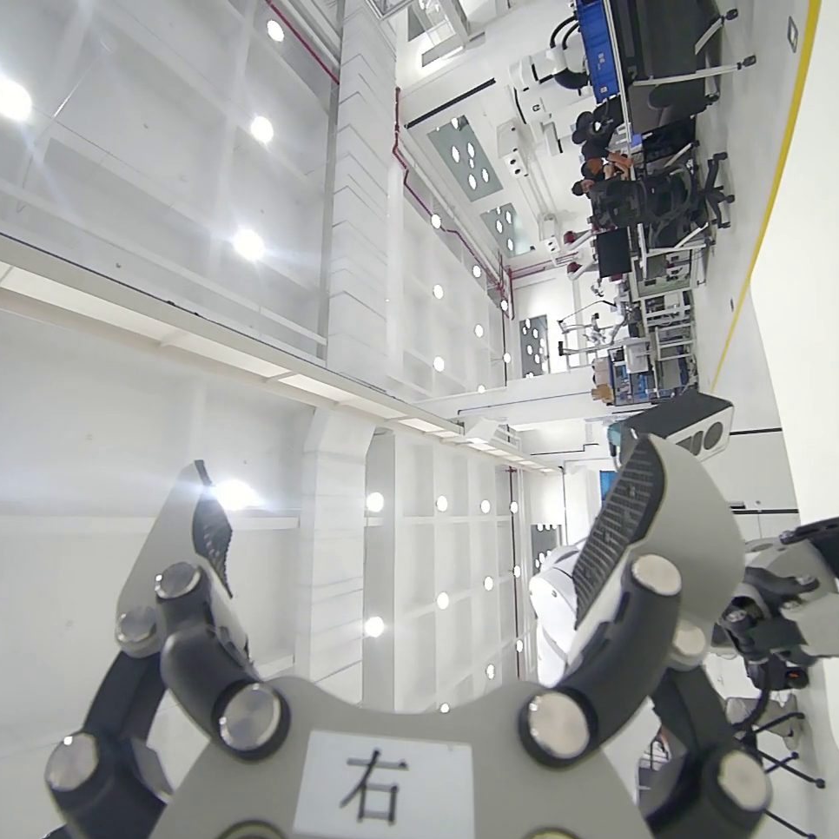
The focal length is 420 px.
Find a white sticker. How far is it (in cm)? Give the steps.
Pixel: (366, 788)
Opposite edges: (301, 782), (473, 798)
Apparent size = √((473 − 301)² + (798 − 782)²) = 173 px
Physical size ≈ 2.2 cm
Depth = focal length × physical size ÷ apparent size = 420 × 2.2 ÷ 173 = 5.3 cm
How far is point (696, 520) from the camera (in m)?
0.079
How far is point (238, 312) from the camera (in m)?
3.874
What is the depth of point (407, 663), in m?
4.551
